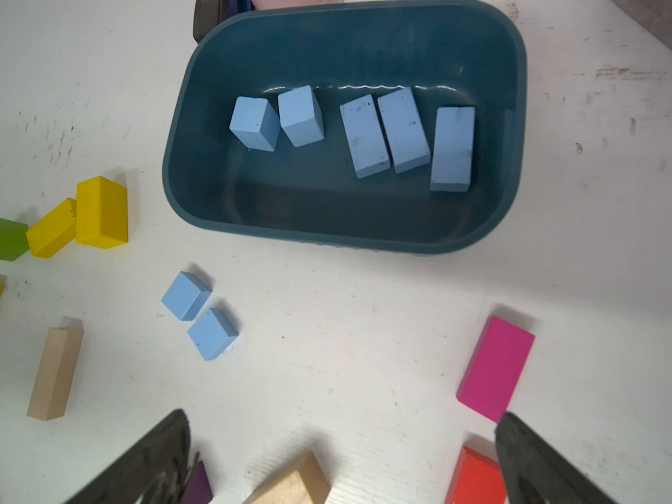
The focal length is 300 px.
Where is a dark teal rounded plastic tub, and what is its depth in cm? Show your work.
Pixel: (445, 48)
Endpoints: (177, 102), (523, 133)
Size in pixels = sqrt((523 - 177)**2 + (133 - 102)**2) = 347 px
Actual size ~ 24.8 cm
Depth = focal length * actual size / size in pixels = 300 * 24.8 / 347 = 21.4 cm
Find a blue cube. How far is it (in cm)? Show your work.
Pixel: (188, 292)
Endpoints: (170, 286), (201, 307)
Size in pixels = sqrt((201 - 170)**2 + (307 - 286)**2) = 37 px
Actual size ~ 3.3 cm
Depth = focal length * actual size / size in pixels = 300 * 3.3 / 37 = 26.8 cm
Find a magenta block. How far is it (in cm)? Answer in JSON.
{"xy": [492, 375], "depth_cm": 19.9}
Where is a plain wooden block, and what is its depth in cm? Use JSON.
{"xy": [54, 378], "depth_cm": 27.1}
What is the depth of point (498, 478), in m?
0.188
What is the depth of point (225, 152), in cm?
27.6
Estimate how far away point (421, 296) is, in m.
0.230
